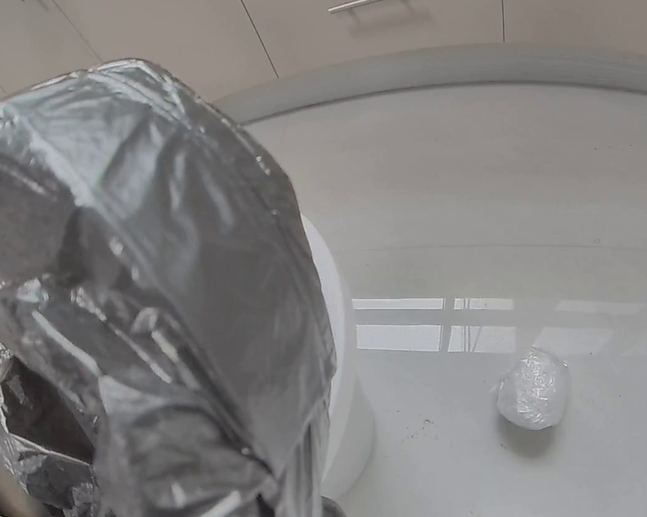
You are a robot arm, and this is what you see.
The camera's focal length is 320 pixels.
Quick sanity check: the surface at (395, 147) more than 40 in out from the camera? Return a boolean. false
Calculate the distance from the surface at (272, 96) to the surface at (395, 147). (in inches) 14.6 in
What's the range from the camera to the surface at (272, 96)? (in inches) 30.3 in
